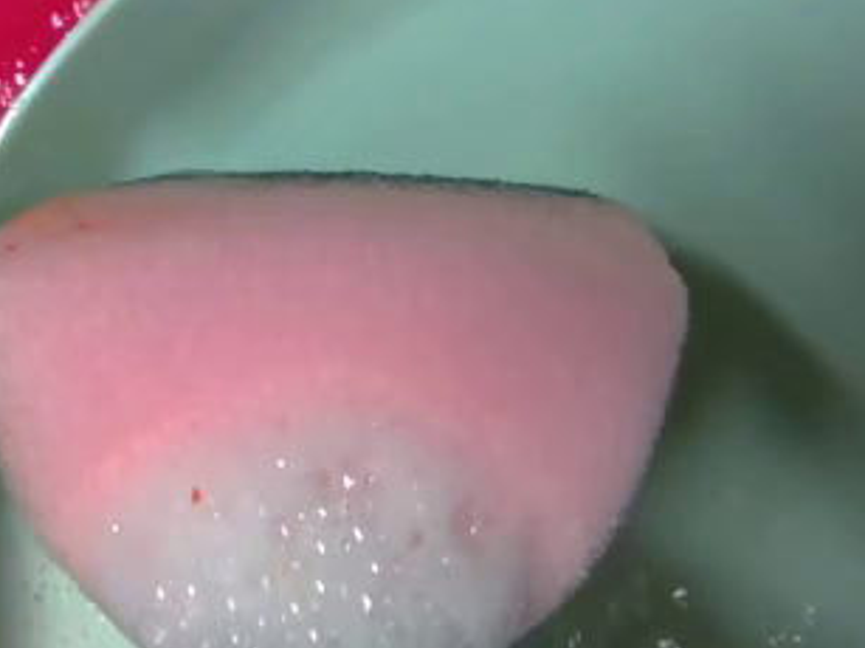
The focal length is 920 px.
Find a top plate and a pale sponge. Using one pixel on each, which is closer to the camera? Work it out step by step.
Top plate: at (841, 21), depth ≈ 10.1 cm
Pale sponge: at (322, 373), depth ≈ 7.4 cm
Compare the depths: 7.4 < 10.1
Answer: pale sponge
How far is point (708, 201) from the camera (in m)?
0.11
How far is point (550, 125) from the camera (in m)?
0.11
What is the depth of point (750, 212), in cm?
10.7
